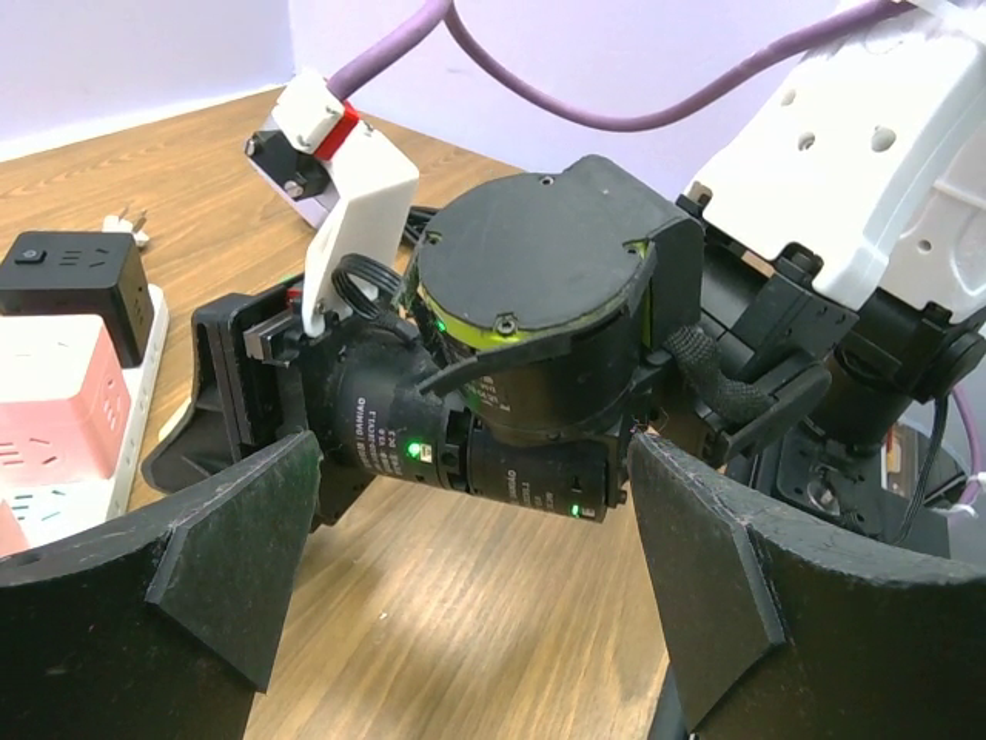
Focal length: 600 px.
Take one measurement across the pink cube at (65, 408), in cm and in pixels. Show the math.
Physical span ≈ 8.1 cm
Edge pixels: (65, 316), (65, 481)
Span in pixels = 481 - 316 = 165 px
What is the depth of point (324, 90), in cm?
18.8
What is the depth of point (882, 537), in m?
0.39
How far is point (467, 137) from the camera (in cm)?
79.5
